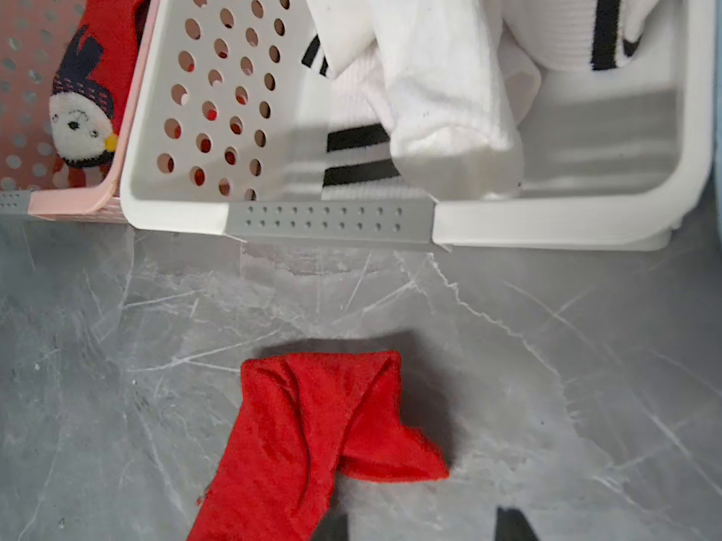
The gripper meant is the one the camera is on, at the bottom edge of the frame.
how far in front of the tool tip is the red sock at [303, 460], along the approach roughly 9.5 cm
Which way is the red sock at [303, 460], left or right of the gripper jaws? left
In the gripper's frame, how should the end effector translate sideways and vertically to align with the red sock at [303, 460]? left 4.7 cm; down 8.6 cm
